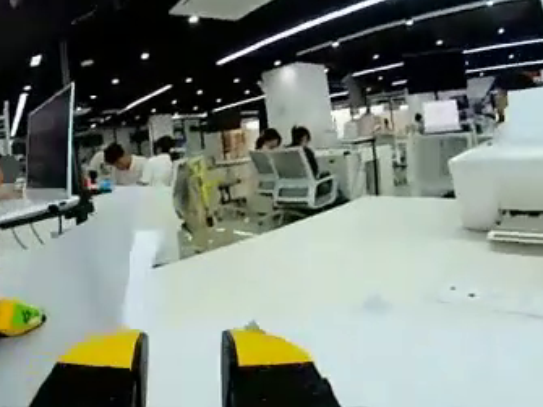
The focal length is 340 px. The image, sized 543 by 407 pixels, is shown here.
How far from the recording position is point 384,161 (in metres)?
4.106

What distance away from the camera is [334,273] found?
1.741 ft

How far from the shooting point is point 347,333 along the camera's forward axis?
1.171 ft

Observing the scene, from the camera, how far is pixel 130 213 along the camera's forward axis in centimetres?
21.5

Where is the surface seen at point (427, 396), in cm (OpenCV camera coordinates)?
(14.3, 16.0, 23.4)

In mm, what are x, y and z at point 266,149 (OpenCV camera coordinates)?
(-42, -524, 3345)

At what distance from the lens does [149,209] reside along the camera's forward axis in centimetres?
206.3

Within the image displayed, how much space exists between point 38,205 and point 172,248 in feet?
5.408

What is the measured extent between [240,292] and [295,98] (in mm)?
4986

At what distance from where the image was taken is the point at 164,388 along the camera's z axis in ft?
0.895

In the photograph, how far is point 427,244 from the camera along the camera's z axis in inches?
23.63

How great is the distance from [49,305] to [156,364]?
0.475 ft

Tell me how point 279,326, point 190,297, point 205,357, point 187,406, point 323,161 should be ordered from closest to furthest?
point 187,406, point 205,357, point 279,326, point 190,297, point 323,161

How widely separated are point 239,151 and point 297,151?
221.7 cm

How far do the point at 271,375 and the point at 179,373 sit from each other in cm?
25.7

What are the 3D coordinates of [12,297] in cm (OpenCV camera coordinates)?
(-21.8, 9.0, 22.6)

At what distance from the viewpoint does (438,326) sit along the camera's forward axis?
1.096 feet

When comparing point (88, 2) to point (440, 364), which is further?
point (88, 2)

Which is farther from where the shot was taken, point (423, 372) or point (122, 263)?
point (423, 372)

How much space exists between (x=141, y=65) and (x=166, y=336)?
5.027 meters

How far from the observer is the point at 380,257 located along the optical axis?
22.70 inches

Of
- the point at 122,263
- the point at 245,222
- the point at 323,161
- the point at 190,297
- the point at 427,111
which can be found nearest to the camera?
the point at 122,263
